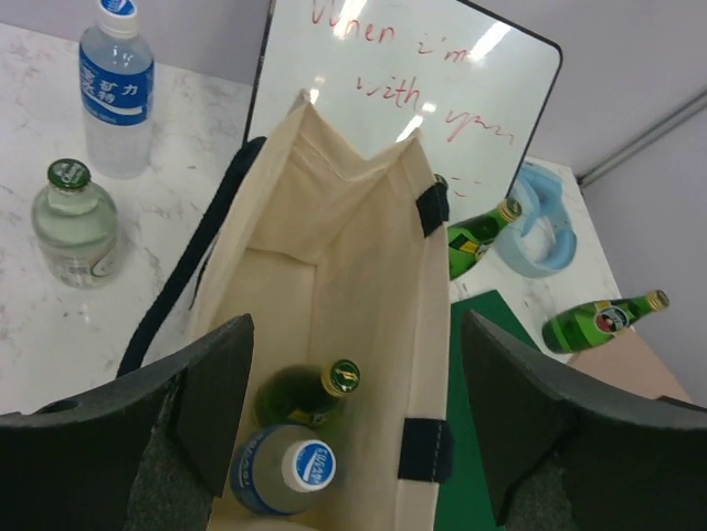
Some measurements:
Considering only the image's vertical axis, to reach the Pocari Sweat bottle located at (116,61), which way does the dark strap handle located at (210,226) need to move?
Up
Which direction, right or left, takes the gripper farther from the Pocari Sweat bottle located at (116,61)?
Right
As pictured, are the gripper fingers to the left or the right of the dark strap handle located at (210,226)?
Right
